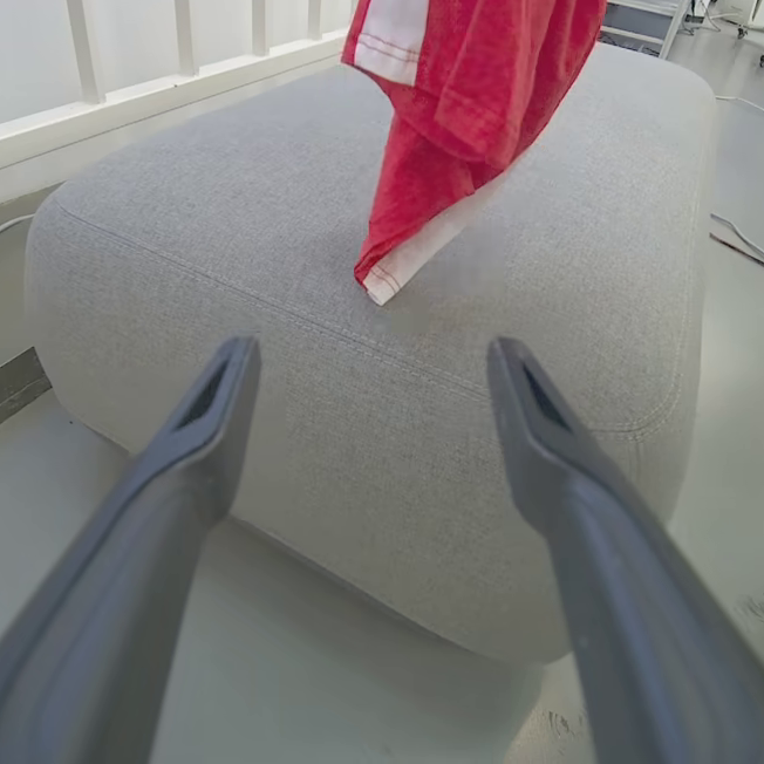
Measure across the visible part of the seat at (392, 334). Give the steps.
Actual size ≈ 53.1 cm
Edge pixels: (26, 293), (700, 370)
Size in pixels = √((700 - 26)² + (370 - 293)²) = 678 px
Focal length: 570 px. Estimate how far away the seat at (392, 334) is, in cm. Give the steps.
Distance from the camera = focal length · actual size / size in pixels = 570 · 53.1 / 678 = 44.6 cm
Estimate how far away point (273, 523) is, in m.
0.462
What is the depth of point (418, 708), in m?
0.493
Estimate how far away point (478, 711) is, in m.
0.496
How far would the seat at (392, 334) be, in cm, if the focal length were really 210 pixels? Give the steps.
Distance from the camera = focal length · actual size / size in pixels = 210 · 53.1 / 678 = 16.4 cm
